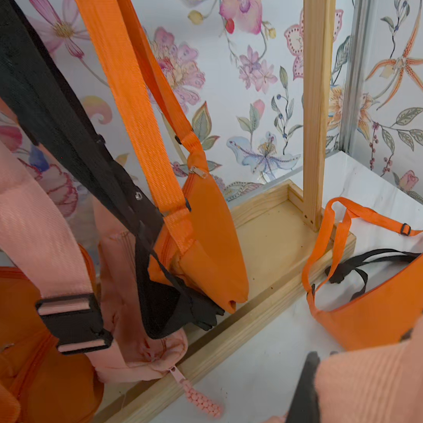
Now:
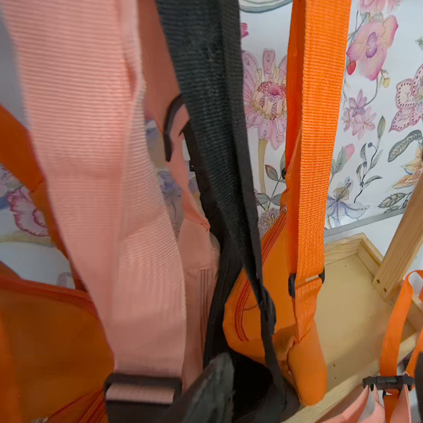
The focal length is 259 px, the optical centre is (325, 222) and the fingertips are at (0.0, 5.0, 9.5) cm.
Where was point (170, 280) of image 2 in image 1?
[54, 226]
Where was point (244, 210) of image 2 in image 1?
[90, 170]
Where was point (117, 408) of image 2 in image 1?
[53, 319]
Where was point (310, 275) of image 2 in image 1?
[173, 205]
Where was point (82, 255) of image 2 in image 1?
out of view
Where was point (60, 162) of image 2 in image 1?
out of view
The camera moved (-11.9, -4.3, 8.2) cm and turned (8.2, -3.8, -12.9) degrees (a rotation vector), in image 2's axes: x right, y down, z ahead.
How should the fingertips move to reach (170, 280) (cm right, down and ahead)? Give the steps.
Same point in image 1: (54, 226)
Lens distortion: small
With the camera's turn undone = (54, 226) rotated by (-8.2, 3.8, 12.9) degrees = (90, 207)
Parallax in x = 90 - 170 = -80 px
Pixels from centre = 90 - 325 = -235 px
Depth = (focal length * move right - pixels from centre * move ahead) / parallax = (259 * (-11.9) - (-235) * 8.2) / (-80) = (-3082.1 - (-1927)) / (-80) = -1155.1 / (-80) = 14.4 cm
Right of the camera = (x - centre x) * depth / focal length = (170 - 325) * 14.4 / 259 = -8.6 cm
Down from the camera = (y - centre y) * depth / focal length = (280 - 222) * 14.4 / 259 = 3.2 cm
From the fingertips = (right, down, depth) - fingertips = (-8.6, 3.2, 14.4) - (0.0, 5.0, 9.5) = (-8.6, -1.8, 4.9) cm
Between the fingers? no
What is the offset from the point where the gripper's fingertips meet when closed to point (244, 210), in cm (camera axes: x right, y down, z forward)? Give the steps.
Same point in image 1: (90, 170)
Lens distortion: small
With the camera's turn undone = (90, 170) rotated by (-8.2, 3.8, 12.9) degrees = (138, 164)
Parallax in x = 138 - 244 = -106 px
Pixels from centre = 138 - 325 = -187 px
Depth = (focal length * move right - pixels from centre * move ahead) / parallax = (259 * (-11.9) - (-187) * 8.2) / (-106) = (-3082.1 - (-1533.4)) / (-106) = -1548.7 / (-106) = 14.6 cm
Right of the camera = (x - centre x) * depth / focal length = (244 - 325) * 14.6 / 259 = -4.6 cm
Down from the camera = (y - centre y) * depth / focal length = (210 - 222) * 14.6 / 259 = -0.7 cm
From the fingertips = (right, down, depth) - fingertips = (-4.6, -0.7, 14.6) - (0.0, 5.0, 9.5) = (-4.6, -5.7, 5.1) cm
Between the fingers? no
